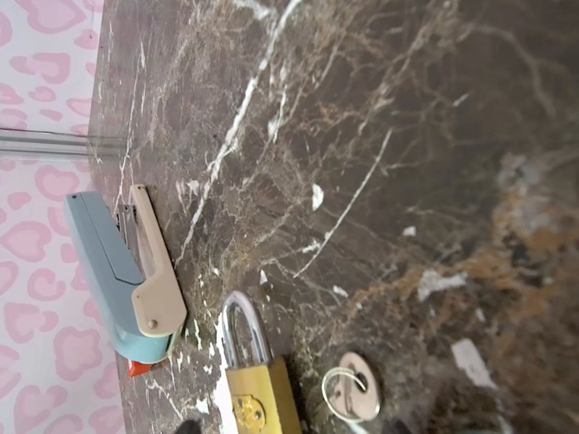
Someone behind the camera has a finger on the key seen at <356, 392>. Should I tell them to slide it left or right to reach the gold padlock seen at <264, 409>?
Left.
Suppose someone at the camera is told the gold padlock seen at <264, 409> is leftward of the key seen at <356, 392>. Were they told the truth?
Yes.
